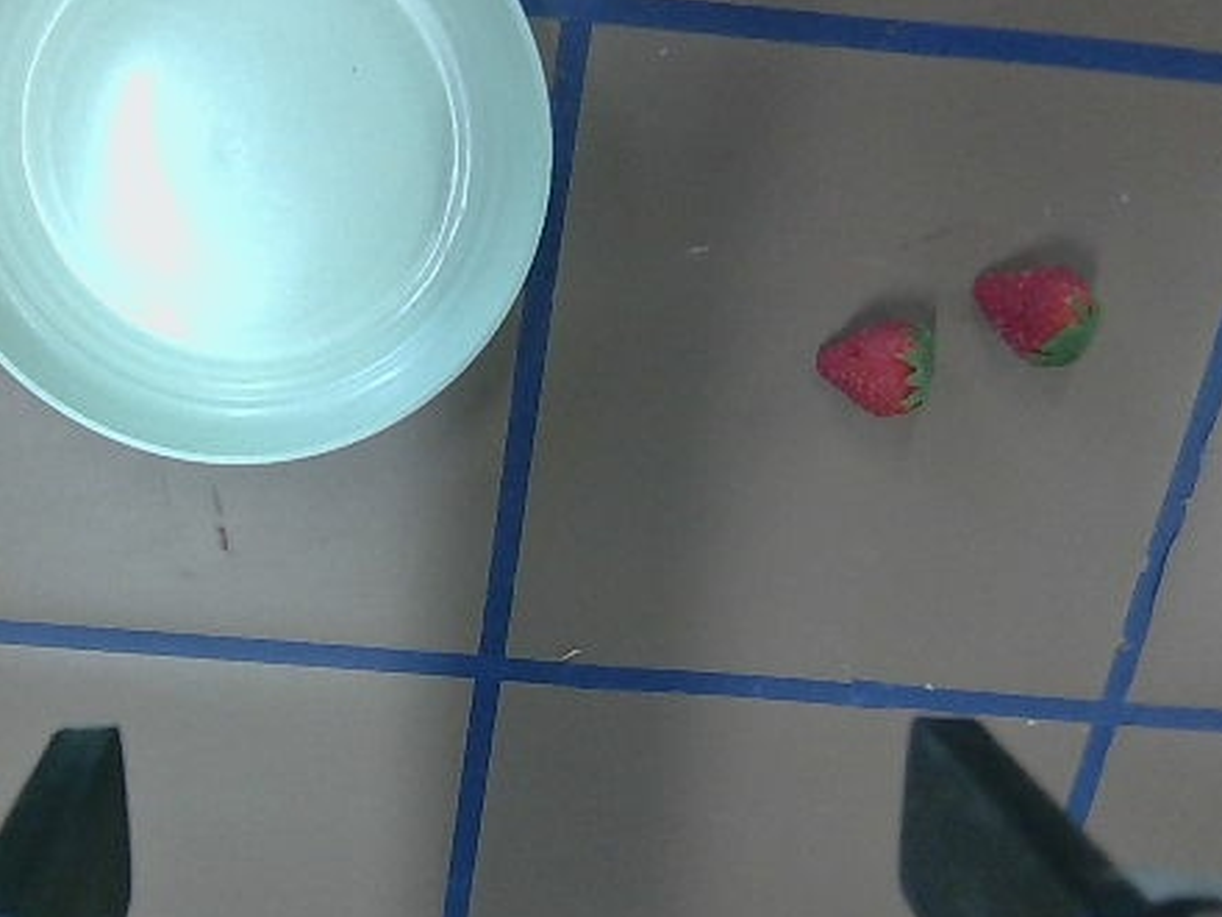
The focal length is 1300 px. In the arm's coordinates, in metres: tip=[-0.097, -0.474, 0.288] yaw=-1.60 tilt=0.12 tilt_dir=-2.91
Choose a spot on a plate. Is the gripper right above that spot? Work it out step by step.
Plate: pixel (226, 120)
Where the gripper would land: (445, 284)
Gap right in the picture ≈ -0.068 m
Gap up in the picture ≈ 0.052 m
Picture right, in the arm's axes = (cos(yaw), sin(yaw)) = (cos(-1.60), sin(-1.60)) = (-0.029, -1.000)
Picture up, in the arm's axes = (-sin(yaw), cos(yaw)) = (1.000, -0.029)
Move = gap right · picture right + gap up · picture up = -0.068 · (-0.029, -1.000) + 0.052 · (1.000, -0.029) = (0.054, 0.066) m
Target = tip + move = (-0.097, -0.474) + (0.054, 0.066) = (-0.043, -0.408) m
Length of the move = √(0.054² + 0.066²) = 0.085 m
Lined up (within 0.02 m)? 0.085 ≥ 0.02, so no
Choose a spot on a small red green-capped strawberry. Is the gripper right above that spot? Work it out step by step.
Small red green-capped strawberry: pixel (881, 362)
Where the gripper would land: (445, 284)
Gap right in the picture ≈ 0.142 m
Gap up in the picture ≈ -0.028 m
Picture right, in the arm's axes = (cos(yaw), sin(yaw)) = (cos(-1.60), sin(-1.60)) = (-0.029, -1.000)
Picture up, in the arm's axes = (-sin(yaw), cos(yaw)) = (1.000, -0.029)
Move = gap right · picture right + gap up · picture up = 0.142 · (-0.029, -1.000) + (-0.028) · (1.000, -0.029) = (-0.032, -0.141) m
Target = tip + move = (-0.097, -0.474) + (-0.032, -0.141) = (-0.129, -0.615) m
Length of the move = √((-0.032)² + (-0.141)²) = 0.145 m
Lined up (within 0.02 m)? 0.145 ≥ 0.02, so no
